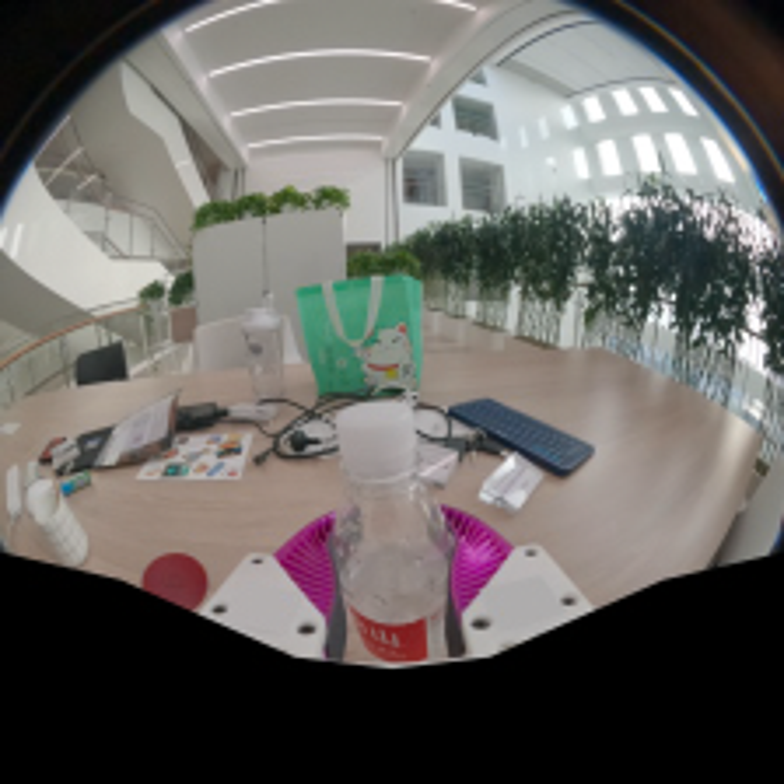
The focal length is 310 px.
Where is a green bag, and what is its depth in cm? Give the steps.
Position in the image: (362, 334)
Opposite edges: (304, 338), (416, 330)
Size in the image = √((416 − 304)² + (338 − 330)²) = 112 px
True size ≈ 23.5 cm
Depth = focal length × true size / size in the image = 310 × 23.5 / 112 = 65.0 cm
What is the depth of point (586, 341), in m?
2.352
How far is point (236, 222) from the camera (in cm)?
219.0
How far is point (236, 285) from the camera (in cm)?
239.0
